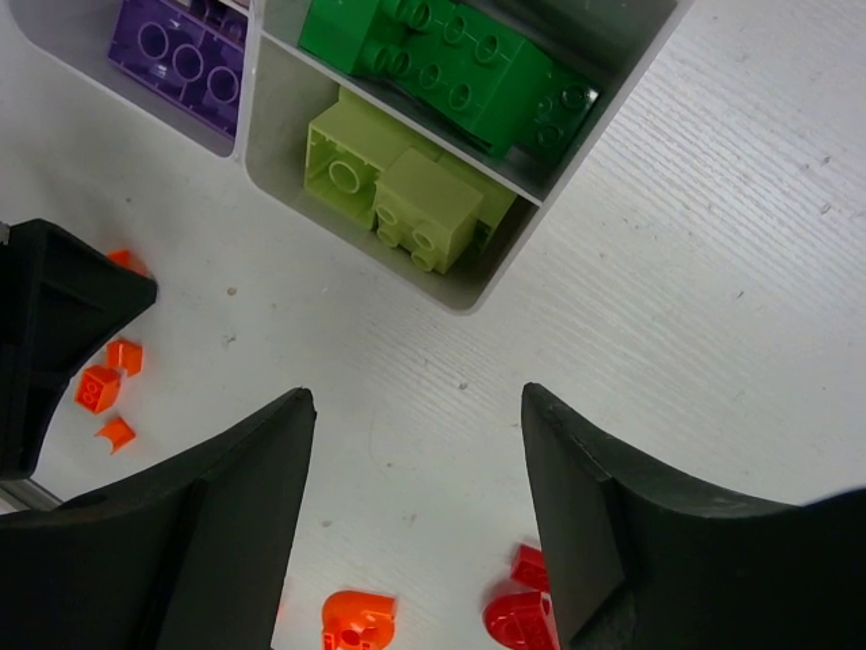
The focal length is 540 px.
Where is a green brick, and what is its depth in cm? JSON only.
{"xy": [428, 209], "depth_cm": 17.6}
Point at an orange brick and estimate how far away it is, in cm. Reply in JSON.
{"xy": [98, 392], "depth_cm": 30.2}
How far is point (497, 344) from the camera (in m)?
0.255
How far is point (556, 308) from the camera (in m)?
0.244
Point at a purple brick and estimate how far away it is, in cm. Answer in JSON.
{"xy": [181, 53], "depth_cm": 20.0}
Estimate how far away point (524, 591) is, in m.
0.297
